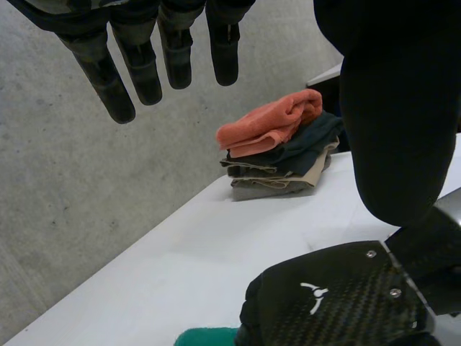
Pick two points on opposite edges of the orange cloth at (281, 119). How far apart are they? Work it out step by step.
True size ≈ 25.4 cm
Edge pixels: (221, 149), (321, 101)
Size in the image = √((321 - 221)² + (149 - 101)²) = 111 px
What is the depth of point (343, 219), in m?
0.465
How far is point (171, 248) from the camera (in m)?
0.621
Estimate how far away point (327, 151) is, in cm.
64.9
